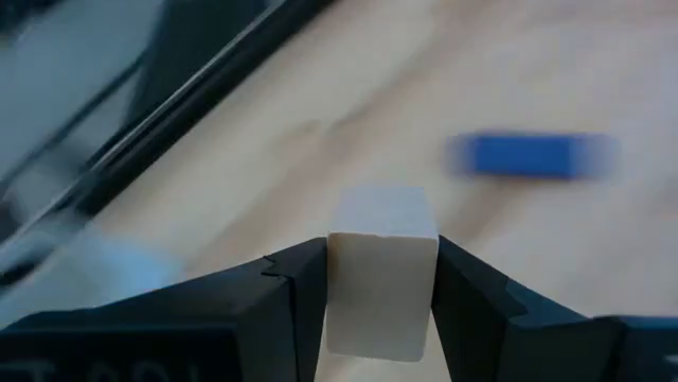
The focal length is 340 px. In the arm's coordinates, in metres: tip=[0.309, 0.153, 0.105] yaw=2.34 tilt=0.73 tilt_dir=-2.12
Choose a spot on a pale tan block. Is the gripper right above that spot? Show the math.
Pale tan block: at (382, 270)
Going straight down, the gripper lands at: (374, 254)
Gap right in the picture ≈ 0.004 m
Gap up in the picture ≈ -0.007 m
Picture right, in the arm's axes = (cos(yaw), sin(yaw)) = (cos(2.34), sin(2.34)) = (-0.696, 0.718)
Picture up, in the arm's axes = (-sin(yaw), cos(yaw)) = (-0.718, -0.696)
Move = gap right × picture right + gap up × picture up = 0.004 × (-0.696, 0.718) + (-0.007) × (-0.718, -0.696) = (0.002, 0.008) m
Goal = tip + move = (0.309, 0.153) + (0.002, 0.008) = (0.311, 0.161) m
Length of the move = √(0.002² + 0.008²) = 0.008 m
Lined up (within 0.02 m)? 0.008 < 0.02, so yes
